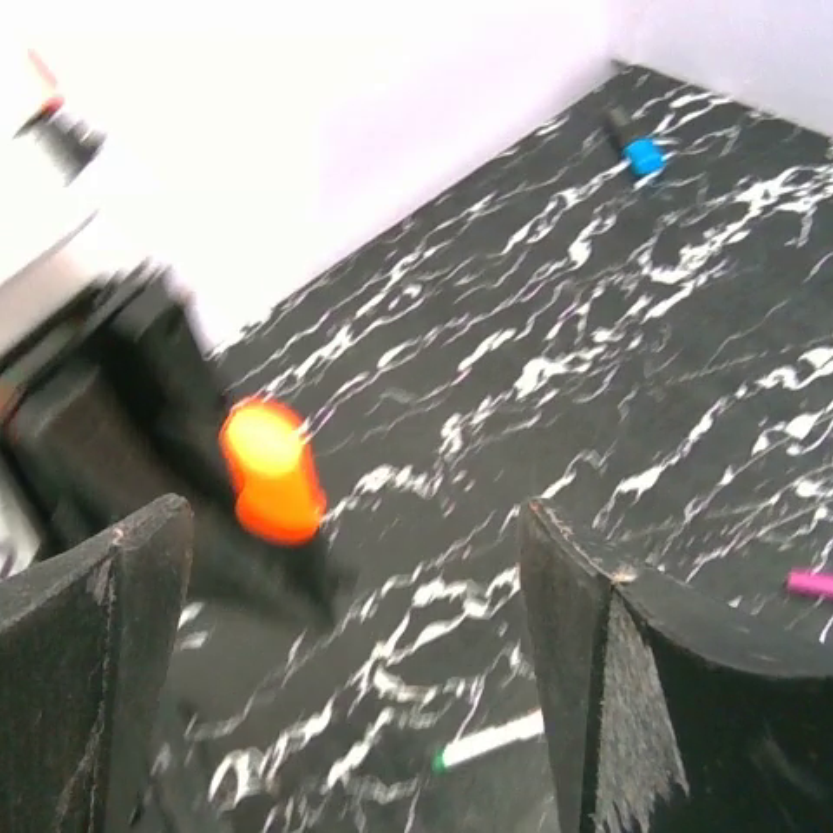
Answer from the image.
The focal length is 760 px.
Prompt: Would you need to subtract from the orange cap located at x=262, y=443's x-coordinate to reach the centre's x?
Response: no

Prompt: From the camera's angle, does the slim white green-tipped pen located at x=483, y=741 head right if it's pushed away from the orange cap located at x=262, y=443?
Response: yes

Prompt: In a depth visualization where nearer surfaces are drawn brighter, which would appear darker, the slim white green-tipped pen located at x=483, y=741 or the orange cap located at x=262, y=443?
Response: the slim white green-tipped pen

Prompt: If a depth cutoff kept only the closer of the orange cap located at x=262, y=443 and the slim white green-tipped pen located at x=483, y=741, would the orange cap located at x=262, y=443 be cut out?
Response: no

